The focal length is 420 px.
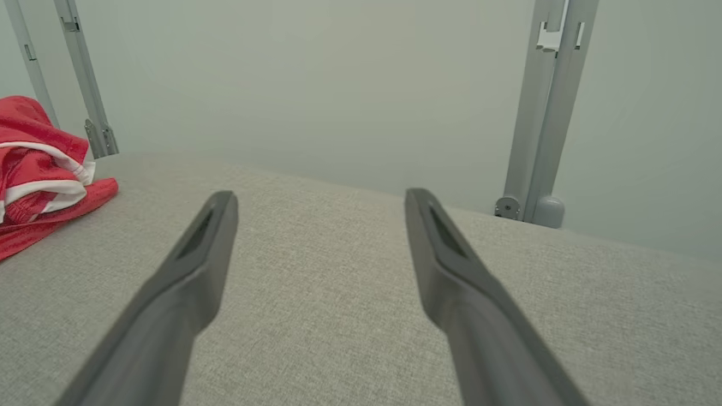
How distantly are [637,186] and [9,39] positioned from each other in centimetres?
115.8

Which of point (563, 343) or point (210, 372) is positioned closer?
point (210, 372)

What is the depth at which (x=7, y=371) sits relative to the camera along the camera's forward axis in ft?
0.817

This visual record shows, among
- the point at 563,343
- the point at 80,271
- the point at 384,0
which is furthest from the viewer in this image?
the point at 384,0

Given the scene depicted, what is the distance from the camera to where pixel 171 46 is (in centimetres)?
81.7

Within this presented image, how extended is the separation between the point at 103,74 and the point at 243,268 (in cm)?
88.5

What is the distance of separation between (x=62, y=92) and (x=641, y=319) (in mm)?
1117

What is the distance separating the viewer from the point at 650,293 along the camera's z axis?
329 mm

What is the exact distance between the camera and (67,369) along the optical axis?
0.251 meters

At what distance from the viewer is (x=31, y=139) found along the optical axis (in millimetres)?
379

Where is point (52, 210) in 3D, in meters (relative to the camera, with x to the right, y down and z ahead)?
(-0.290, 0.008, 0.366)

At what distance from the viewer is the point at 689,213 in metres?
0.620

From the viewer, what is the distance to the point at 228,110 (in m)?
0.838

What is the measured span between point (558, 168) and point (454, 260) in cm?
63.5

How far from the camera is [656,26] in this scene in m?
0.534

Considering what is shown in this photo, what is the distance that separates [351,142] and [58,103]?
717 mm

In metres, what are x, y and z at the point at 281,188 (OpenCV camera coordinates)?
(-0.088, -0.016, 0.464)

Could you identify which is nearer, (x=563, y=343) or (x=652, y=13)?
(x=563, y=343)

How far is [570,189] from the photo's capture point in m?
0.670

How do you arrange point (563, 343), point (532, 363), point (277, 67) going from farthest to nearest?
point (277, 67) > point (563, 343) > point (532, 363)

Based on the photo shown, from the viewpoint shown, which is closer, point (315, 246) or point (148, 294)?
point (148, 294)

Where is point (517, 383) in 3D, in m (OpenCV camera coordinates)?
(0.023, 0.027, 0.069)

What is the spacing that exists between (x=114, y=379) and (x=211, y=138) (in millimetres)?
897
